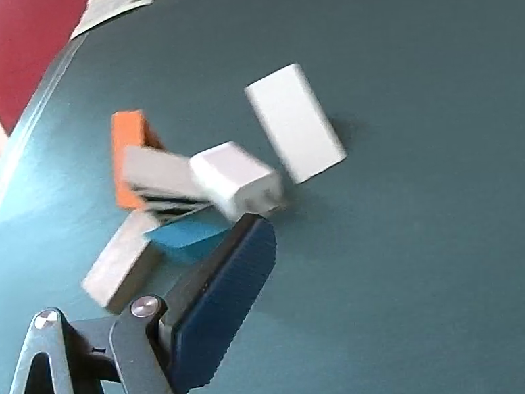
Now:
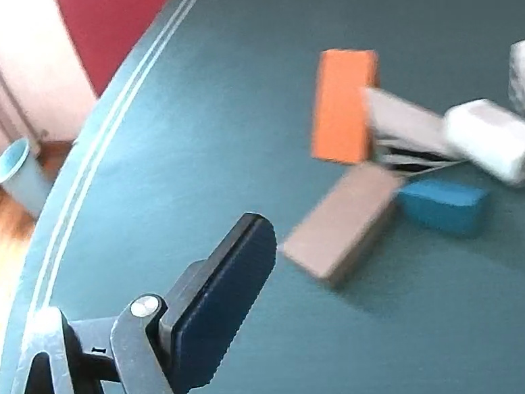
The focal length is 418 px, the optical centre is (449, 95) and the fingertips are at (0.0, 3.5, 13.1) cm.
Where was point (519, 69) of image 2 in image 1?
[256, 109]
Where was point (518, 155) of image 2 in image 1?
[232, 197]
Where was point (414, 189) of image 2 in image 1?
[160, 234]
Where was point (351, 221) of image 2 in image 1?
[123, 263]
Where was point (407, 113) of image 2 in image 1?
[164, 163]
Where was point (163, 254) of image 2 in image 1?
[31, 297]
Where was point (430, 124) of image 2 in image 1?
[187, 171]
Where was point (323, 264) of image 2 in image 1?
[103, 300]
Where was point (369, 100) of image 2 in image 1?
[127, 157]
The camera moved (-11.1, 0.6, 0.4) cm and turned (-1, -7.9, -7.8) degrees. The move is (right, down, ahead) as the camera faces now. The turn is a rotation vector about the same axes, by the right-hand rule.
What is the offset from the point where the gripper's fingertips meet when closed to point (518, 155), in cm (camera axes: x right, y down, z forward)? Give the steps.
In image 1: (232, 197)
Lens distortion: too large to triangulate
Depth by eye ≈ 17.8 cm
Right of the camera = (x − centre x) × depth / focal length = (518 − 449) × 17.8 / 418 = 2.9 cm
Down from the camera = (y − centre y) × depth / focal length = (155 − 95) × 17.8 / 418 = 2.6 cm
Offset = (right, down, depth) − fingertips = (2.9, 2.6, 17.8) − (0.0, 3.5, 13.1) = (2.9, -0.9, 4.7) cm
Between the fingers? no
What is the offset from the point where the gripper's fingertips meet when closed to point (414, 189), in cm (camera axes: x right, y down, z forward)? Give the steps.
In image 1: (160, 234)
Lens distortion: too large to triangulate
Depth by eye ≈ 17.5 cm
Right of the camera = (x − centre x) × depth / focal length = (414 − 449) × 17.5 / 418 = -1.5 cm
Down from the camera = (y − centre y) × depth / focal length = (189 − 95) × 17.5 / 418 = 3.9 cm
Offset = (right, down, depth) − fingertips = (-1.5, 3.9, 17.5) − (0.0, 3.5, 13.1) = (-1.5, 0.4, 4.4) cm
Between the fingers? no
